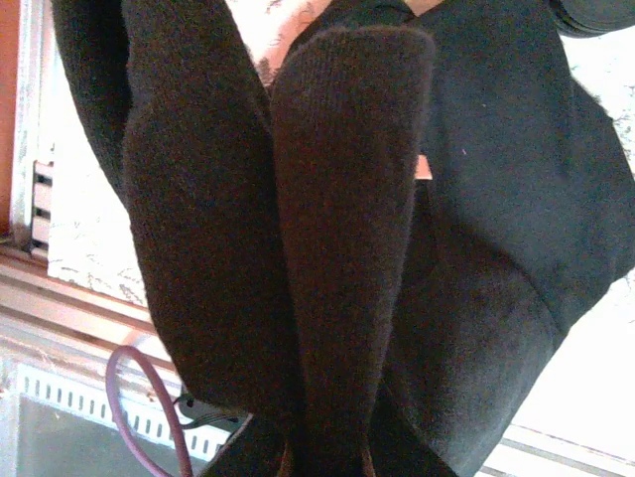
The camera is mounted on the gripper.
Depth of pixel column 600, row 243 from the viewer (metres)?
0.237

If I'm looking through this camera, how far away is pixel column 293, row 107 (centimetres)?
5.9

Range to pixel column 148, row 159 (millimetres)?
65

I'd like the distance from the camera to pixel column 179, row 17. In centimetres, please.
6.7

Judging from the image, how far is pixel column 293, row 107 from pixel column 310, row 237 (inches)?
0.8

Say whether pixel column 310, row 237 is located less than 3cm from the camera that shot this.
no

